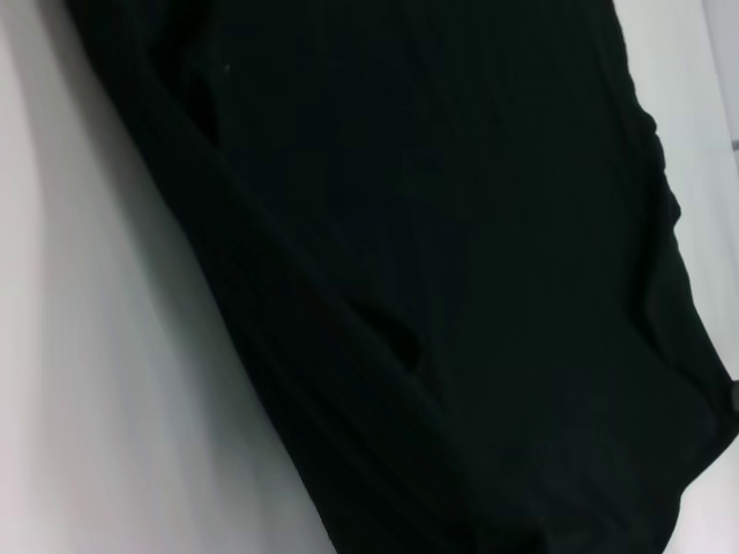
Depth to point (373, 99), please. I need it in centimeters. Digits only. 32.2
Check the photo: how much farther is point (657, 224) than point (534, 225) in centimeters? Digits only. 12.9
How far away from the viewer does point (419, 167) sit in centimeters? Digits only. 33.7
